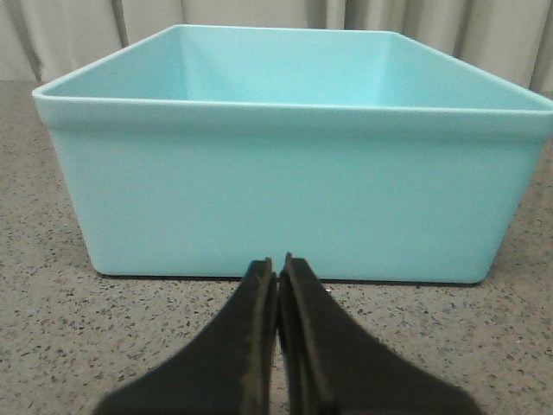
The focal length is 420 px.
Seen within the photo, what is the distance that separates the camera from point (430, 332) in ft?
0.68

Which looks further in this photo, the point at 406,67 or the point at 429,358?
the point at 406,67

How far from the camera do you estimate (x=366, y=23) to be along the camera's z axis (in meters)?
0.64

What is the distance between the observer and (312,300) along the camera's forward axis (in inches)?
3.71

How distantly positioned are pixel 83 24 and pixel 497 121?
23.33 inches

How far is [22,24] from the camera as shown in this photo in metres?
0.62

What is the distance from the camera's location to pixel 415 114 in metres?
0.18

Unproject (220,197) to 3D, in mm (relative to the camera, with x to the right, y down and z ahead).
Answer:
(-27, 4, 206)

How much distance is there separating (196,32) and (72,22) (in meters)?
0.26

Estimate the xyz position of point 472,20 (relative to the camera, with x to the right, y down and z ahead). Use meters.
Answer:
(0.300, -0.258, 0.657)

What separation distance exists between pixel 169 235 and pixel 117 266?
0.122 feet

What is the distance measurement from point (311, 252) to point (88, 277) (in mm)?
124

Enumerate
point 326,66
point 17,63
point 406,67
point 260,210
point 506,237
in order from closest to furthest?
point 260,210, point 506,237, point 406,67, point 326,66, point 17,63

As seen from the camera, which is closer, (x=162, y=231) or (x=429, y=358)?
(x=429, y=358)

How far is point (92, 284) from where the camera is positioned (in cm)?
23.1

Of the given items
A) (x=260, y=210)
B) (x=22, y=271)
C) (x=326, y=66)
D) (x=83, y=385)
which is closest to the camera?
(x=83, y=385)

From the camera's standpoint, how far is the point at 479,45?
667 millimetres

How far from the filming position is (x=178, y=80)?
1.400 feet

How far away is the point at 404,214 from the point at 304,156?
0.198 feet

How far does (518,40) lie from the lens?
652mm

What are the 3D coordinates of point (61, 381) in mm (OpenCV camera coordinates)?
(-89, 80, 176)

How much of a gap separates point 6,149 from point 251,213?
30.9 centimetres

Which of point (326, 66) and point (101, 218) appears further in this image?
point (326, 66)
